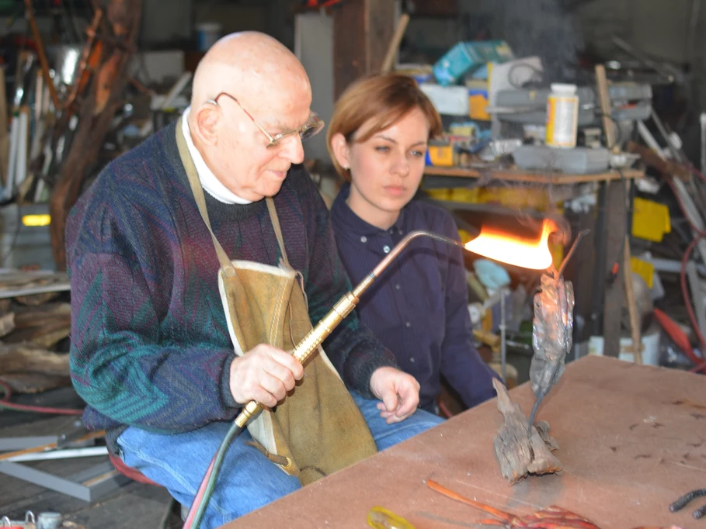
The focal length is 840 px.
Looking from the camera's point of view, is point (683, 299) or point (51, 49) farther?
point (51, 49)

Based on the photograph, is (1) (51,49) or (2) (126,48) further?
(1) (51,49)

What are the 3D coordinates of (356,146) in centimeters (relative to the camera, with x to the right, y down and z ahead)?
(1, -38, 272)

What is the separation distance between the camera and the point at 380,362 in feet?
7.24

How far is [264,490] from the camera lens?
178 cm

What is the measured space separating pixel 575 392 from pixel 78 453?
6.83 ft

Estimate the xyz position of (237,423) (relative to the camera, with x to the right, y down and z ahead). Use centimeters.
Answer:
(-23, 31, 164)

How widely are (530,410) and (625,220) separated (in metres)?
1.96

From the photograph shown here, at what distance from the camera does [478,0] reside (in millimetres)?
8179

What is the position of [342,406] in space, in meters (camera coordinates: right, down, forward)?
(-0.03, 0.36, 2.10)

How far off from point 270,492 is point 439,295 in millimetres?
1148

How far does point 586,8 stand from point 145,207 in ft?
24.8

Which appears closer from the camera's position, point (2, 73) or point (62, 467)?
point (62, 467)

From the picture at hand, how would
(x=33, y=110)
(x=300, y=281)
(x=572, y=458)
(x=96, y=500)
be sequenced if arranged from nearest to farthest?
(x=572, y=458), (x=300, y=281), (x=96, y=500), (x=33, y=110)

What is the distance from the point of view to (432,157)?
3914 millimetres

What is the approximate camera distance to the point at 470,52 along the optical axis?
4.11m

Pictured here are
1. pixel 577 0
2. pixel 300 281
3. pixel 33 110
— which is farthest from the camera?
pixel 577 0

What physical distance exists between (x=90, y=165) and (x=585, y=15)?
5.54 m

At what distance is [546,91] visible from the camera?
374 cm

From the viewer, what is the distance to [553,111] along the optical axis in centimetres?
354

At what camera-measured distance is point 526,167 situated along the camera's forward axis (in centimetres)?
365

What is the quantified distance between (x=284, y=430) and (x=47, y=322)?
8.71 ft

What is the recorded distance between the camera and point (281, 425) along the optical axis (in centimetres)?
202
